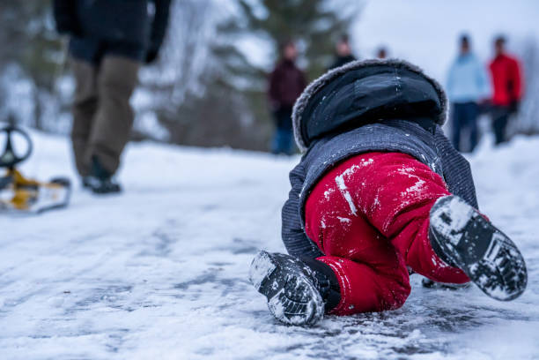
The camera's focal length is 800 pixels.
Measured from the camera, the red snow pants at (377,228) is 127.1 cm away.
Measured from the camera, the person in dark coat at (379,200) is 122.0 cm away.
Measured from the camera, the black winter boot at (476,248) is 107.1 cm away.
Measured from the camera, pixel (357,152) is 130.3 cm away.
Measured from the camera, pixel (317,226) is 131.3 cm away.
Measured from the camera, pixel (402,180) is 121.2 cm away.
